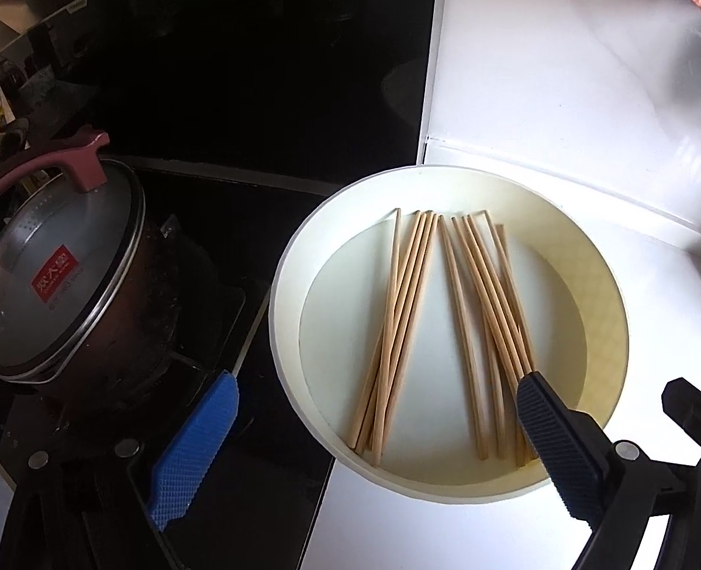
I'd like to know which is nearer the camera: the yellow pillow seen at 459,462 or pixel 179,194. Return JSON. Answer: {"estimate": null}
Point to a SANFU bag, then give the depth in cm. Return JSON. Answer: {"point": null, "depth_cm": null}
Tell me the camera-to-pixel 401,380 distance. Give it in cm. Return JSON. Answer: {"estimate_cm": 26.8}
